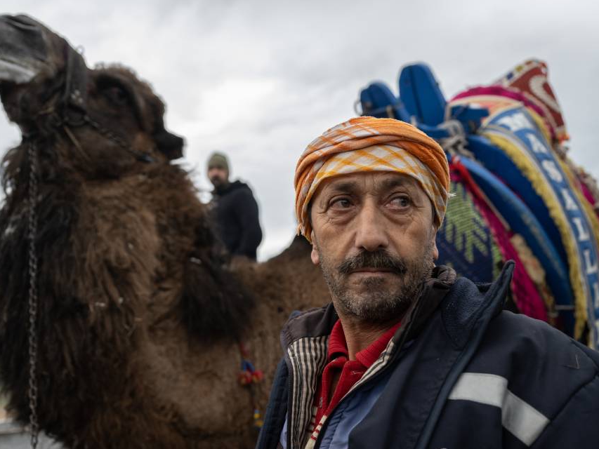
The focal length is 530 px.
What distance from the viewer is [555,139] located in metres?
3.92

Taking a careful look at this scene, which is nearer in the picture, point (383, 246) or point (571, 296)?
point (383, 246)

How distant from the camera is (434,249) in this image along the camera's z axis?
1322 mm

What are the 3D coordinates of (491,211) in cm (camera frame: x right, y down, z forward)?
(101, -7, 277)

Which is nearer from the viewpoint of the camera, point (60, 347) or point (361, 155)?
point (361, 155)

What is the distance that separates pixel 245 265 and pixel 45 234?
119 centimetres

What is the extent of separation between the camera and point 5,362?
253 cm

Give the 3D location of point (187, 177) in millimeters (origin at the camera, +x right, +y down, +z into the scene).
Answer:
(-691, -291, 3308)

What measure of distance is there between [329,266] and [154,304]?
5.36 ft

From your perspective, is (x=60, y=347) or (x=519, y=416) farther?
(x=60, y=347)

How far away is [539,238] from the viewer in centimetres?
274

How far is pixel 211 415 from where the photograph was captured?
97.1 inches

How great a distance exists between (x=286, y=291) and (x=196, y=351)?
0.70 meters

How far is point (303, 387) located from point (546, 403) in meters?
0.60

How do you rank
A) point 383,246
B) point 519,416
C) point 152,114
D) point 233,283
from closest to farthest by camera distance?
1. point 519,416
2. point 383,246
3. point 233,283
4. point 152,114

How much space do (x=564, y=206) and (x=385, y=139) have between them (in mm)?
2200

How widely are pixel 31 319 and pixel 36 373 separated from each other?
25 centimetres

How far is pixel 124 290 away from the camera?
2.59 meters

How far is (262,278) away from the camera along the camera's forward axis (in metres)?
3.21

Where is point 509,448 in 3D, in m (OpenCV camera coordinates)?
(0.35, 0.38, 0.88)

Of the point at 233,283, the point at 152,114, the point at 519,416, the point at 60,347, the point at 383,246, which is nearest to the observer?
the point at 519,416

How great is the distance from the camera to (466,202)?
2.66 m

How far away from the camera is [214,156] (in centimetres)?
578
